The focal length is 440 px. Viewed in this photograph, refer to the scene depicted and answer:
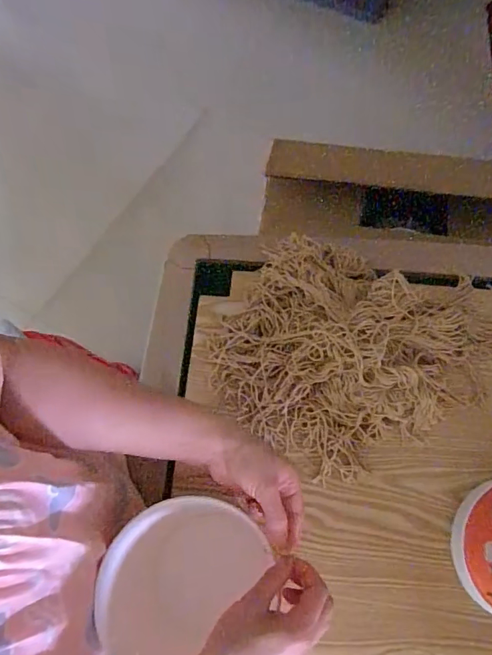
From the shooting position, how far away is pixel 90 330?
62.7 centimetres

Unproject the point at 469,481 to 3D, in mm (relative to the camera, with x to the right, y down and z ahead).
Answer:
(286, 199, 507)

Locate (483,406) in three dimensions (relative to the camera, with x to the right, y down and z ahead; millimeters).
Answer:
(316, 109, 536)

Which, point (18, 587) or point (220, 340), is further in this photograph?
point (220, 340)

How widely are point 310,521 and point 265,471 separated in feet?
0.578

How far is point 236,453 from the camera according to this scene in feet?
1.279

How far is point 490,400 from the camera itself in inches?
21.21

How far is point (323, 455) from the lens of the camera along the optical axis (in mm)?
526

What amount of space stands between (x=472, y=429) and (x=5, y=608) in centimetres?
51.3

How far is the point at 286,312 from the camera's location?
0.581 meters

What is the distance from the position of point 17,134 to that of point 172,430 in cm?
34.7

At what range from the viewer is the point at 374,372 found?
51.8cm

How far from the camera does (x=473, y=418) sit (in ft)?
1.744

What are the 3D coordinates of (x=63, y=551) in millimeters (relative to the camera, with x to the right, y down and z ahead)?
(-131, 170, 327)

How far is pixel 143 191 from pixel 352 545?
506mm

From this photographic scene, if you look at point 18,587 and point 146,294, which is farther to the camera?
point 146,294

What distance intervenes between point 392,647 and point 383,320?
383 millimetres

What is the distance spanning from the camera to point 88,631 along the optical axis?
14.14 inches

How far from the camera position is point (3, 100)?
0.481 metres

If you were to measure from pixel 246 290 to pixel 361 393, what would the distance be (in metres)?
0.217
